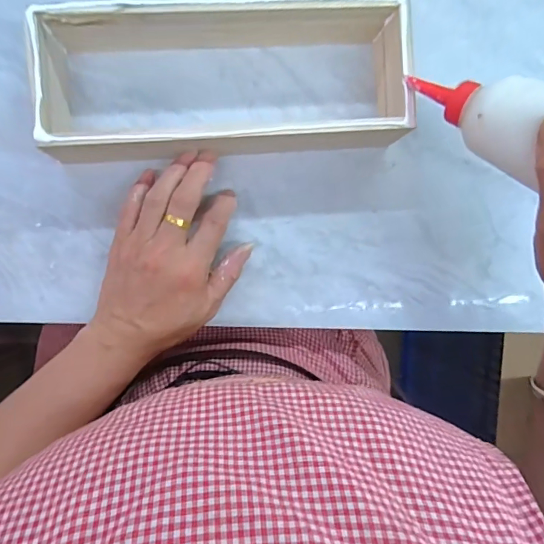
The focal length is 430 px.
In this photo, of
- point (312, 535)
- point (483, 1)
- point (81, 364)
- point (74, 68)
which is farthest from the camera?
point (483, 1)

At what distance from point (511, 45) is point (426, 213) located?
0.17 m

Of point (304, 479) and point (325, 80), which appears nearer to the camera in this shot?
point (304, 479)

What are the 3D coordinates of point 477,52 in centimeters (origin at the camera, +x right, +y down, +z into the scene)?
(18.7, -19.9, 39.2)

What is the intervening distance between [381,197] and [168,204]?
189mm

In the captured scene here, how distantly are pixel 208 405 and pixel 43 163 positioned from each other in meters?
0.26

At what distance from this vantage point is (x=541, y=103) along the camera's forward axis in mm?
255

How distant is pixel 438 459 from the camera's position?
0.19 meters

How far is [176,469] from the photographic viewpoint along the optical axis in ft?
0.55

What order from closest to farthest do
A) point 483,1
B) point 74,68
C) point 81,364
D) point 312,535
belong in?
point 312,535 < point 81,364 < point 74,68 < point 483,1

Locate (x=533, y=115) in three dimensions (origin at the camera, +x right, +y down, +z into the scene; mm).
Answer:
(157, -94, 259)

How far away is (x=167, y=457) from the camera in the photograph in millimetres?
174

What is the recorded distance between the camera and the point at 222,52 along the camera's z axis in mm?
366

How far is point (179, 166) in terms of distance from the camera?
32.4cm

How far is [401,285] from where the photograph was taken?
391 mm

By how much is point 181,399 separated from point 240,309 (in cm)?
17.0

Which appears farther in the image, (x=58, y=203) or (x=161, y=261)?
(x=58, y=203)

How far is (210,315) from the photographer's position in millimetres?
346

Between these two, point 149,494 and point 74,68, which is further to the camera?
point 74,68

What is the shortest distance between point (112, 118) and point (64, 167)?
0.06 metres

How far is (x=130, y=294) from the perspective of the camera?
1.048ft

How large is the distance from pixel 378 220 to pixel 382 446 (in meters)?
0.24

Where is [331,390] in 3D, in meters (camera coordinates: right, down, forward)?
(0.030, 0.061, 0.217)
